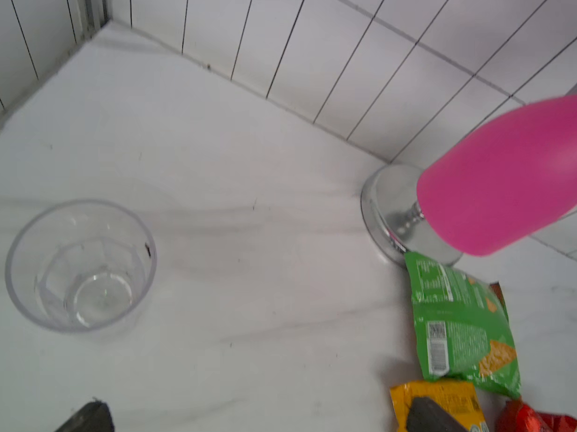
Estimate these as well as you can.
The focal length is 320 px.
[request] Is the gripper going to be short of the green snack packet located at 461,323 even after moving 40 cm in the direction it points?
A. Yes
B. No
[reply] B
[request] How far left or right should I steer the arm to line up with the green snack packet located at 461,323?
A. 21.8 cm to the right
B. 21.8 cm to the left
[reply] A
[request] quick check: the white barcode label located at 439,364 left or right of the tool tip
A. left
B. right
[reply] B
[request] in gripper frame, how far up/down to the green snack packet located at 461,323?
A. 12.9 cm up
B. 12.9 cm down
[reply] B
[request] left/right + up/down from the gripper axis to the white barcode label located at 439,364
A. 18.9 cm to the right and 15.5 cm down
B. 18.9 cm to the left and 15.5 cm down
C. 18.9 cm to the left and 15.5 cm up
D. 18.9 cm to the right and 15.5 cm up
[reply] A
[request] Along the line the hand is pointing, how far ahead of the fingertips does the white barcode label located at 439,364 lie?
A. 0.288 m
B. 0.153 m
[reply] B
